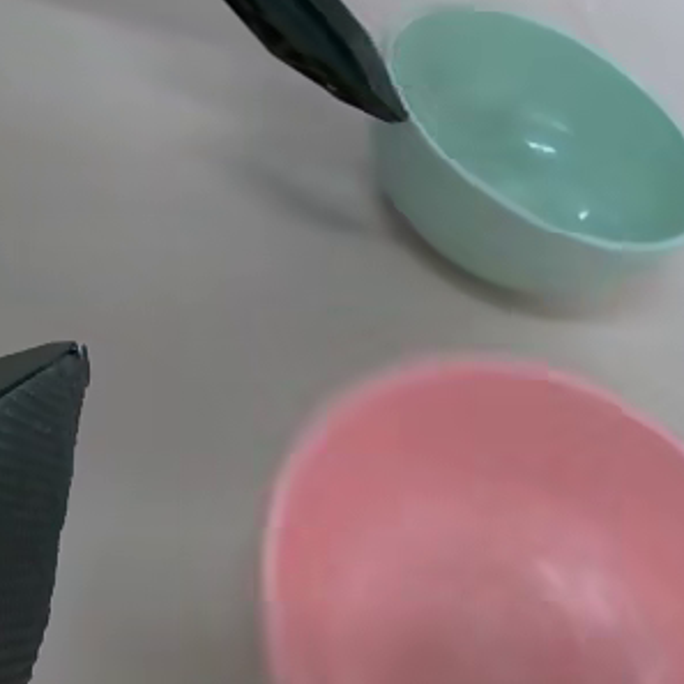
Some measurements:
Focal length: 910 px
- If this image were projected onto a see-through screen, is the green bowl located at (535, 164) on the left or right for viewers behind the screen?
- left
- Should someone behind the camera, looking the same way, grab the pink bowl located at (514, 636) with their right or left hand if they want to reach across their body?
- left
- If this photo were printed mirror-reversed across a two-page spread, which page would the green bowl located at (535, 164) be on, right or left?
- left
